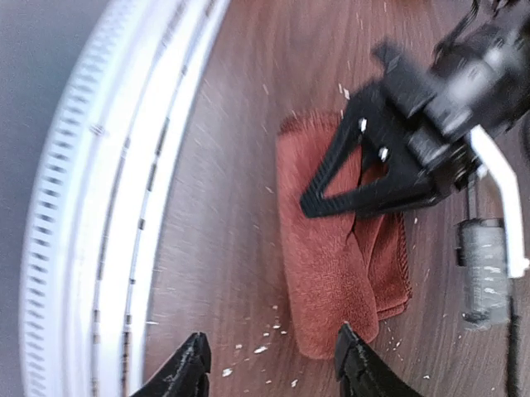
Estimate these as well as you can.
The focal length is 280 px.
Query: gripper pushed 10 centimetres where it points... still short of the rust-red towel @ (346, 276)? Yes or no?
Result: No
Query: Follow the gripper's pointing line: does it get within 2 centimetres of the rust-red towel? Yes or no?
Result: No
